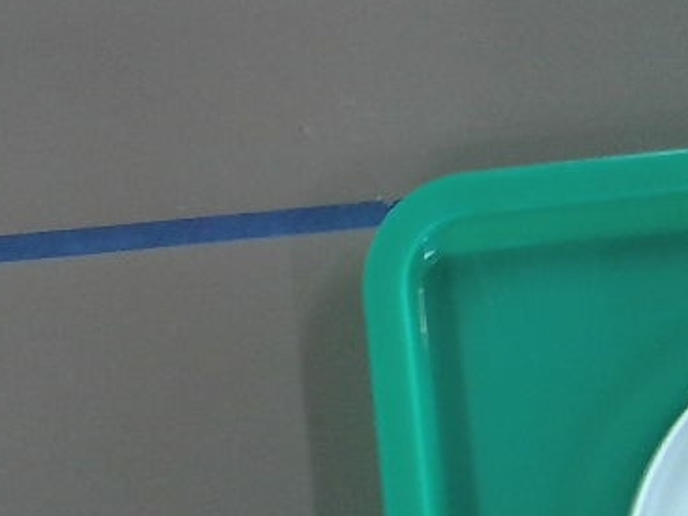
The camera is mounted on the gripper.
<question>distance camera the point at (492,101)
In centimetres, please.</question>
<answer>32.8 centimetres</answer>
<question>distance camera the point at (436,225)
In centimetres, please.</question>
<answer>29.0 centimetres</answer>
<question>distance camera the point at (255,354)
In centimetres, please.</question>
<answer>31.3 centimetres</answer>
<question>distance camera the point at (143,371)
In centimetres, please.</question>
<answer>30.8 centimetres</answer>
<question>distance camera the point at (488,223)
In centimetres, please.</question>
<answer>29.9 centimetres</answer>
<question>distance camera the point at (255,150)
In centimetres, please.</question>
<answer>31.8 centimetres</answer>
